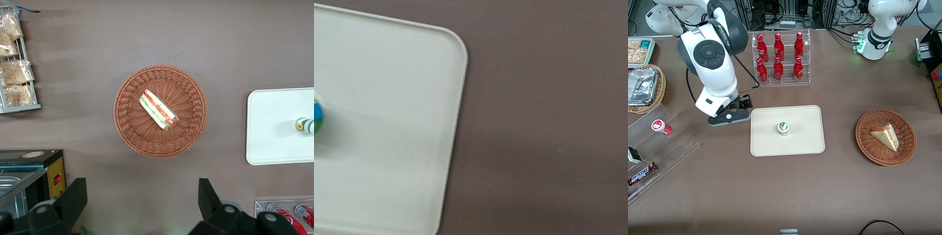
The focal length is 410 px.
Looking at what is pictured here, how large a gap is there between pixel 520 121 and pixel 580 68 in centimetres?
9.6

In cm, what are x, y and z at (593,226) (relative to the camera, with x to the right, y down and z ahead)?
(16.1, 14.2, 51.7)

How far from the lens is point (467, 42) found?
47.1cm

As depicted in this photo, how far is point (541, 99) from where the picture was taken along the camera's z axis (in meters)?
0.486

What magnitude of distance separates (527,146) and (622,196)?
144 mm

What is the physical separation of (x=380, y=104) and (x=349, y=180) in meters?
0.099

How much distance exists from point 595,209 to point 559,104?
147 millimetres

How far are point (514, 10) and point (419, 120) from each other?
169mm

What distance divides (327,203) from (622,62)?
1.297ft

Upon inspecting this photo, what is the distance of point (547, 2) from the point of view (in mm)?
466

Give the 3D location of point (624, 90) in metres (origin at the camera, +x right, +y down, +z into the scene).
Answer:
(0.190, -0.033, 0.487)

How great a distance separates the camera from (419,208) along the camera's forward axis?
50.1cm

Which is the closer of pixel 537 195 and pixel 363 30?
pixel 363 30

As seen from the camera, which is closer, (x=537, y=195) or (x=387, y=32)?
(x=387, y=32)

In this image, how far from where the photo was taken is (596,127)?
19.45 inches

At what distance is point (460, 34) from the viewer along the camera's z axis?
1.540 ft

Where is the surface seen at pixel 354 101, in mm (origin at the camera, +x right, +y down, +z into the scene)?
(-133, -19, 478)

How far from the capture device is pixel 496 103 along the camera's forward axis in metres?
0.485

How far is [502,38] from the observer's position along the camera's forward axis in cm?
47.2

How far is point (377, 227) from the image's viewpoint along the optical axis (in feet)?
1.655
